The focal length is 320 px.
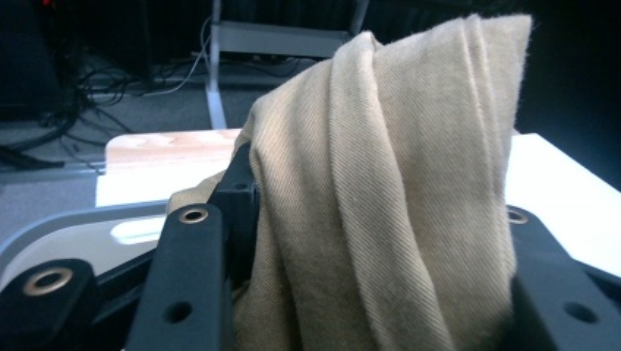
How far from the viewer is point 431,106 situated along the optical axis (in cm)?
6.6

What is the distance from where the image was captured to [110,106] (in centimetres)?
149.1

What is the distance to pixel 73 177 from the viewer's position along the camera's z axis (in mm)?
1186

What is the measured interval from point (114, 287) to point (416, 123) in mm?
73

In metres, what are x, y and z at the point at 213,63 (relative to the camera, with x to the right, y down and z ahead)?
(-0.487, -0.563, 1.586)

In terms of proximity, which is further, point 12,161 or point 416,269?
point 12,161

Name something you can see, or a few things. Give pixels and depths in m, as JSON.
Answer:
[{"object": "folded cloth", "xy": [388, 205], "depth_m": 0.064}]

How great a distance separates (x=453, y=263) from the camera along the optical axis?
6.1 centimetres

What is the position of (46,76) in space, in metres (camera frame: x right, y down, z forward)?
(-1.012, -0.380, 1.207)

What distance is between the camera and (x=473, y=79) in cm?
6.3

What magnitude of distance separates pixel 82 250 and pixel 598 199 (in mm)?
724

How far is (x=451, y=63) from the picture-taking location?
2.57 inches

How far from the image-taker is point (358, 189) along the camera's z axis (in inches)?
2.62

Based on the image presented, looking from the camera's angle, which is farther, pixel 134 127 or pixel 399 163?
pixel 134 127

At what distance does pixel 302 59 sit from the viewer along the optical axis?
2.232m

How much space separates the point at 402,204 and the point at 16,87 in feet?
5.336

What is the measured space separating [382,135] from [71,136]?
1602 millimetres

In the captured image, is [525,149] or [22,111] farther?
[22,111]
